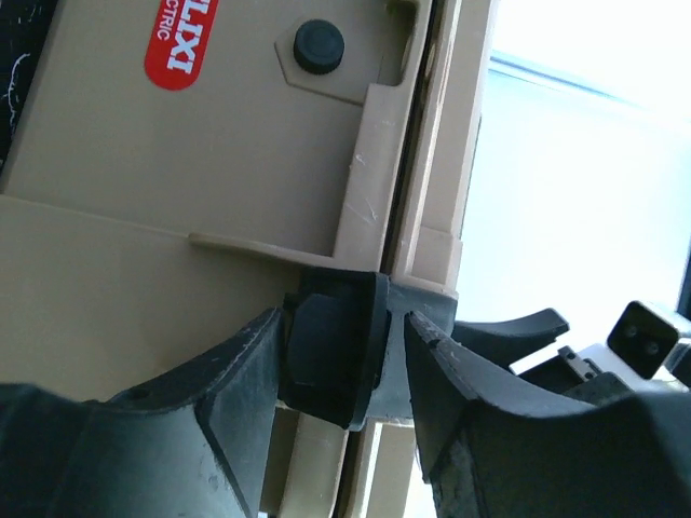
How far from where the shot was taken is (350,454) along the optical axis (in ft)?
0.552

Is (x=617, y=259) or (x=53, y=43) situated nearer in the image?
(x=53, y=43)

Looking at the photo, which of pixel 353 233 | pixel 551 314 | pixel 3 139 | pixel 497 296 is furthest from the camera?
pixel 497 296

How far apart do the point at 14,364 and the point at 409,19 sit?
9.21 inches

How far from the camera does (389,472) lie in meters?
0.191

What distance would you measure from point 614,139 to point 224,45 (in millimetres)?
869

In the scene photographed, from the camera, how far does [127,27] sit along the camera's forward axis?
19.2 cm

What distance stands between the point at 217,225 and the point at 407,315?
9.9 cm

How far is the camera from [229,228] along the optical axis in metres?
0.188

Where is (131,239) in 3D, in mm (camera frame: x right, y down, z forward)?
(-93, -10, 180)

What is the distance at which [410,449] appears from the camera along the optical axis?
194mm

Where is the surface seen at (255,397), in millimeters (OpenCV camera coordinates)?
(-23, 33, 104)

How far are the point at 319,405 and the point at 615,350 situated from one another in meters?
0.259

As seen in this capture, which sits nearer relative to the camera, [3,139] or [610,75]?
[3,139]

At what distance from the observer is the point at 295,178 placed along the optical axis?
0.636 ft

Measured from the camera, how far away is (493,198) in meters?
0.797

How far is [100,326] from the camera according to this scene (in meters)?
0.175
